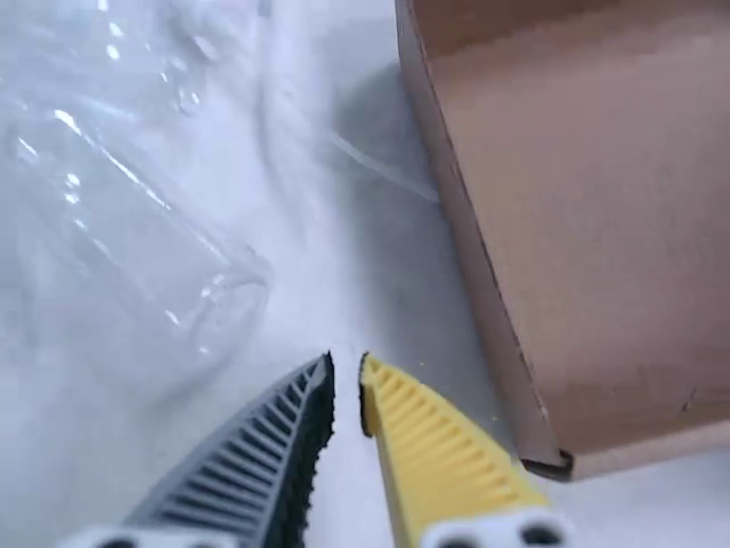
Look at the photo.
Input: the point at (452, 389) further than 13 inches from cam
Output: no
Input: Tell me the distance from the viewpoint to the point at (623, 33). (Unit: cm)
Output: about 19.1 centimeters
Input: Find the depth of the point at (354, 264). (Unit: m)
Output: about 0.178 meters
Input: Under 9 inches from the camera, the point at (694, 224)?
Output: yes
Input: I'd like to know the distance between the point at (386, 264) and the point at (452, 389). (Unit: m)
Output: about 0.047 meters
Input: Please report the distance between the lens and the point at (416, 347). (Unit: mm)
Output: about 168 millimeters
